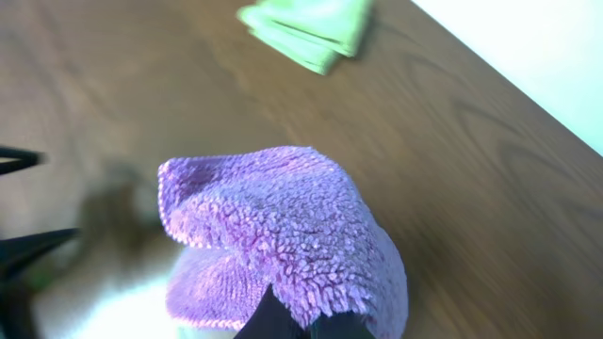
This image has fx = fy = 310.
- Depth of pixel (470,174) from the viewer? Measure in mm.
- The camera sees pixel (470,174) at a depth of 424 mm.
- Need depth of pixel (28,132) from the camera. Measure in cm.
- Pixel (28,132) sits 44.4 cm from the camera.
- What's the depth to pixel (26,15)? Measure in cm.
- Pixel (26,15) appears at a camera distance of 52.6 cm.
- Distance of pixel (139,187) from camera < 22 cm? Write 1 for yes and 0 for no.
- 0
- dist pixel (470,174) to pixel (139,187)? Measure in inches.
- As the crow flies, pixel (470,174) to pixel (139,187) is 18.0 in.
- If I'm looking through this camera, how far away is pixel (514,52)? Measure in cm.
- From where the picture was taken, pixel (514,52) is about 47.5 cm away.
